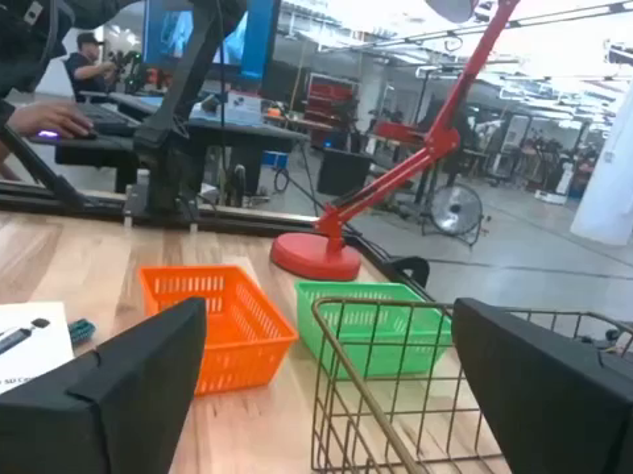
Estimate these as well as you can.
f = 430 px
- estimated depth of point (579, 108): 14.4 feet
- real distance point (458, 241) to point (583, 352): 13.9 feet
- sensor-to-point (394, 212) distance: 15.1 feet
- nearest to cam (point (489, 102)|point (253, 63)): Point (253, 63)
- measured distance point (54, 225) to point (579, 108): 16.3 feet
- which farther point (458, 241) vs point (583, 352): Point (458, 241)
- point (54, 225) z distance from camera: 2.0 feet
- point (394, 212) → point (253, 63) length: 12.0 feet
